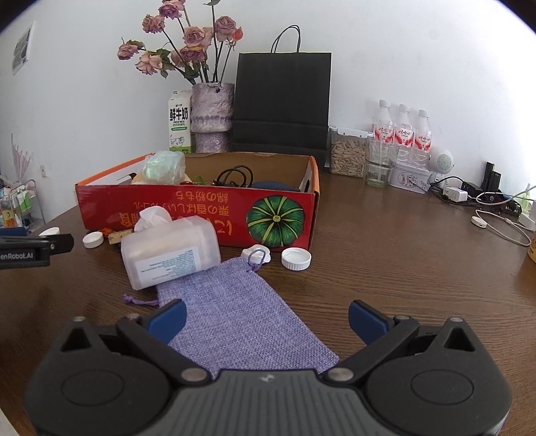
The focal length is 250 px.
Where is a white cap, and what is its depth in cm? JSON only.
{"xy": [296, 259], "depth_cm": 24.8}
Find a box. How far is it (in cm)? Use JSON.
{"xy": [244, 217], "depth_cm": 25.4}
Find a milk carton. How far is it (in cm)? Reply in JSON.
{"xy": [179, 102], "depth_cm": 63.0}
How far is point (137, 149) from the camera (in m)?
0.839
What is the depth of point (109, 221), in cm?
28.3
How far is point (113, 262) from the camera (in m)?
0.241
